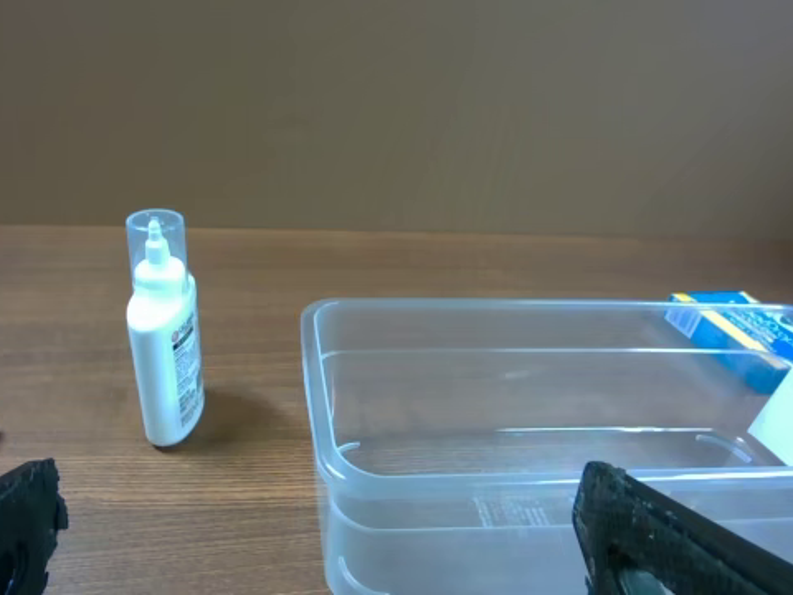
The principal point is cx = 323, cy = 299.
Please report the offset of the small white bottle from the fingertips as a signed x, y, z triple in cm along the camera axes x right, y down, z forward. [-8.5, -2.7, 19.0]
